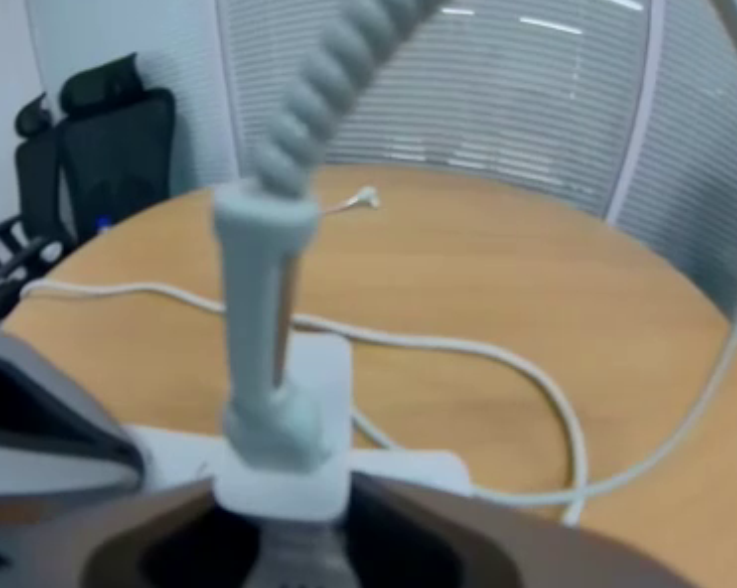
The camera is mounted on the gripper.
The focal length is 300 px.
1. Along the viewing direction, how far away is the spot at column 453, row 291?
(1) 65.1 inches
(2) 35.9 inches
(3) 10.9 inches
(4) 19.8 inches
3
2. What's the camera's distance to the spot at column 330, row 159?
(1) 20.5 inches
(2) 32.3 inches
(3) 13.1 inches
2
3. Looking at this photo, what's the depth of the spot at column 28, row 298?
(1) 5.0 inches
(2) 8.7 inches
2
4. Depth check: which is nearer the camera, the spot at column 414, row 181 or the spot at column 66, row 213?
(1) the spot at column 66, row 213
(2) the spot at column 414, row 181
2
